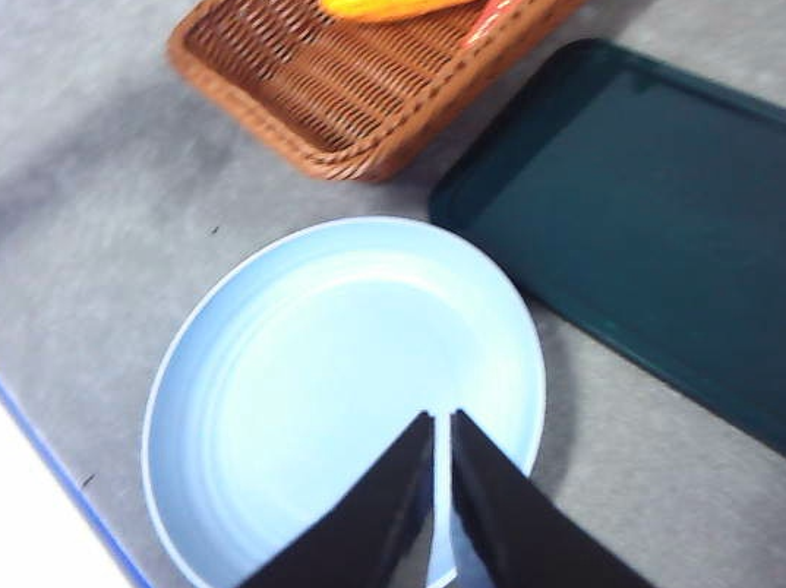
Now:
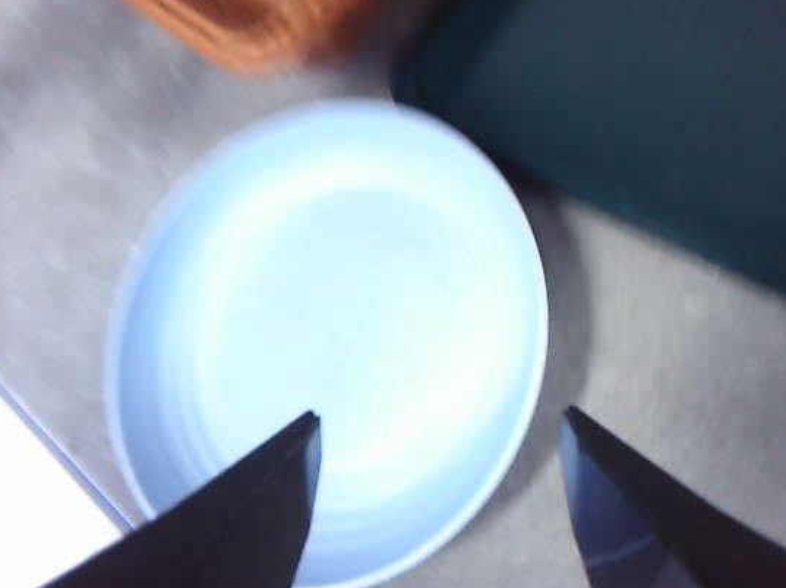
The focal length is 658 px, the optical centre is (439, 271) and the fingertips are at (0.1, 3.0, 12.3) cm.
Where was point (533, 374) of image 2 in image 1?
[527, 455]
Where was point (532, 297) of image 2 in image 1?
[532, 386]
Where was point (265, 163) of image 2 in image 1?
[316, 254]
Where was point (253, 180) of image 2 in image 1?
[303, 267]
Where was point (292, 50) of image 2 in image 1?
[363, 169]
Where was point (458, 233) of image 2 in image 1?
[471, 331]
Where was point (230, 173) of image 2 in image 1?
[286, 258]
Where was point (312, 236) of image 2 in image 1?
[347, 318]
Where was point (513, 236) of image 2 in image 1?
[519, 338]
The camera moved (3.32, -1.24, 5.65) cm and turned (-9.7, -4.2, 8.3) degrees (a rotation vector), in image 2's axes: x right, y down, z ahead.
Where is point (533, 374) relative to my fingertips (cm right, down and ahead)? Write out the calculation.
In image 1: (527, 455)
Lens distortion: small
Corrected for the turn = (527, 455) rotated by (9.7, 4.2, -8.3) degrees = (591, 324)
Disparity in x = 591 − 533 = 58 px
Pixels from centre = 591 − 439 = 152 px
Depth = (focal length × move right − pixels from centre × move ahead) / disparity = (658 × 3.32 − 152 × 5.65) / 58 = (2184.56 − 858.8) / 58 = 1325.76 / 58 = 22.9 cm
Right of the camera = (x − centre x) × depth / focal length = (533 − 439) × 22.9 / 658 = 3.3 cm
Down from the camera = (y − centre y) × depth / focal length = (374 − 271) × 22.9 / 658 = 3.6 cm
From the fingertips = (right, down, depth) − fingertips = (3.3, 3.6, 22.9) − (0.1, 3.0, 12.3) = (3.2, 0.6, 10.6) cm
Between the fingers? no
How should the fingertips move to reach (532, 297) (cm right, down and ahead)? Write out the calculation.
In image 1: (532, 386)
Lens distortion: small
Corrected for the turn = (532, 386) rotated by (9.7, 4.2, -8.3) degrees = (588, 257)
Disparity in x = 588 − 532 = 56 px
Pixels from centre = 588 − 439 = 149 px
Depth = (focal length × move right − pixels from centre × move ahead) / disparity = (658 × 3.32 − 149 × 5.65) / 56 = (2184.56 − 841.85) / 56 = 1342.71 / 56 = 24.0 cm
Right of the camera = (x − centre x) × depth / focal length = (532 − 439) × 24.0 / 658 = 3.4 cm
Down from the camera = (y − centre y) × depth / focal length = (297 − 271) × 24.0 / 658 = 0.9 cm
From the fingertips = (right, down, depth) − fingertips = (3.4, 0.9, 24.0) − (0.1, 3.0, 12.3) = (3.3, -2.1, 11.7) cm
Between the fingers? no
